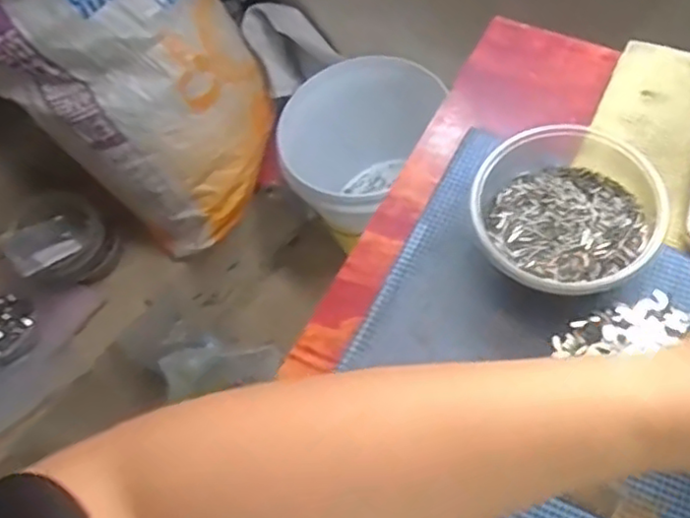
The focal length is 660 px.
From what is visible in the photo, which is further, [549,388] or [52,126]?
[52,126]

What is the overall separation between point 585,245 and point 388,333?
0.431 feet

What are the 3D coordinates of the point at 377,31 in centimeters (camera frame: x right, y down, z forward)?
(5.4, -36.2, 103.9)

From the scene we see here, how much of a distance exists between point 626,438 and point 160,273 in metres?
0.946

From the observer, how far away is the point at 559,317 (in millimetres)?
394

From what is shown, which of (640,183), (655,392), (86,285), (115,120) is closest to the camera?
(655,392)

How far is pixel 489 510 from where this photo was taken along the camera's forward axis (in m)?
0.268

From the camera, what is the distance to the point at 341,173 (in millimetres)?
1213

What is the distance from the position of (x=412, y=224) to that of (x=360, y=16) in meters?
0.692

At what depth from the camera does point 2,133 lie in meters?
1.088

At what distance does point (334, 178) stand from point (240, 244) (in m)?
0.199

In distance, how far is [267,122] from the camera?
3.439 ft

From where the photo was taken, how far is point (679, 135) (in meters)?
0.431

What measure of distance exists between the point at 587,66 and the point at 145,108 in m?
0.644

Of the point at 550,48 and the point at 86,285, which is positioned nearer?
the point at 550,48

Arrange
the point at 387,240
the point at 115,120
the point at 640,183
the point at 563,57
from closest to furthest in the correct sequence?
the point at 640,183
the point at 387,240
the point at 563,57
the point at 115,120

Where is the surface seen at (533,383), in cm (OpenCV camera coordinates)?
(7.5, 5.0, 25.8)

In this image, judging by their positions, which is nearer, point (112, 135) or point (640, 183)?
point (640, 183)

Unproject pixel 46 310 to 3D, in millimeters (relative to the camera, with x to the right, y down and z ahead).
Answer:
(-421, 71, 1082)

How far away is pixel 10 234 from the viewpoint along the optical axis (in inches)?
42.16

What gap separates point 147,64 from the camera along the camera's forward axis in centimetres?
92.2

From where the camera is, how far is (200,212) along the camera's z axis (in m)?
1.043

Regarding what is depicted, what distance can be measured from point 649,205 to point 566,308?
3.21 inches
